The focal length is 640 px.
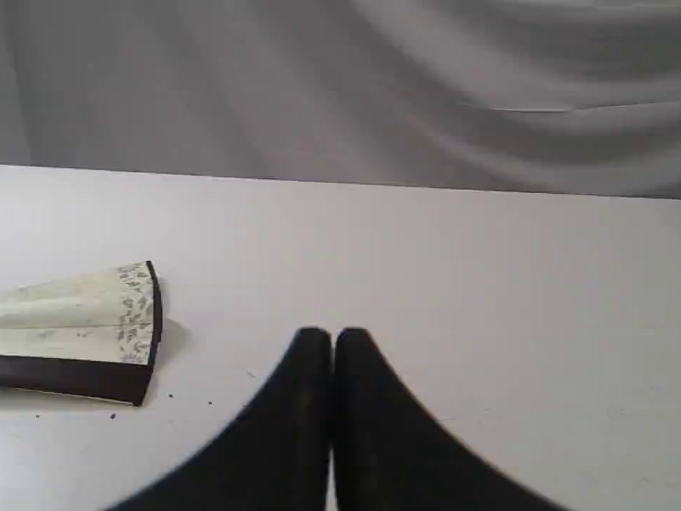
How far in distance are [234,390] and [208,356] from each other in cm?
3.7

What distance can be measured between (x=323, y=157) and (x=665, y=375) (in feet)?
1.726

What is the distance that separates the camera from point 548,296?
20.45 inches

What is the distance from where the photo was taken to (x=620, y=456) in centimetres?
38.0

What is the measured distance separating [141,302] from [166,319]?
2.4 centimetres

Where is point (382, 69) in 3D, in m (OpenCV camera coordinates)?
(0.052, -0.229, 0.787)

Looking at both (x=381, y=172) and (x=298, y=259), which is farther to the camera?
(x=381, y=172)

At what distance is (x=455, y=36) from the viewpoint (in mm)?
754

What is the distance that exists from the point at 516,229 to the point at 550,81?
0.259m

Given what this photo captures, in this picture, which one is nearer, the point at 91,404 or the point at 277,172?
the point at 91,404

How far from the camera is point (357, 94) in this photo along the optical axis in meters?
0.809

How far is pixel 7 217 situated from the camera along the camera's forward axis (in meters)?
0.582

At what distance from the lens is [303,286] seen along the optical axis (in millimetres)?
503

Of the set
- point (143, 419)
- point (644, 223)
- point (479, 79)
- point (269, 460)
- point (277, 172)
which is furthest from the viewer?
point (277, 172)

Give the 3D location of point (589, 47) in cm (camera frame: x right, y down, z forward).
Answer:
(29.0, -24.2, 74.7)

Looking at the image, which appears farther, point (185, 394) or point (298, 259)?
point (298, 259)

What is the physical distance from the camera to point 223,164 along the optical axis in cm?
88.4

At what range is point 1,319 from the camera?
0.450 m

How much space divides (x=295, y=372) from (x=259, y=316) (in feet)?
1.227

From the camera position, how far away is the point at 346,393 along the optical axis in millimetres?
93

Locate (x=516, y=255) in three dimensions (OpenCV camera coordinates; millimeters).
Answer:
(155, 0, 570)

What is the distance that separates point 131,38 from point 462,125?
0.431 m

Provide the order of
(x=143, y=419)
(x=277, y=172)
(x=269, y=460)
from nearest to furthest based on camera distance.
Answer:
(x=269, y=460) → (x=143, y=419) → (x=277, y=172)
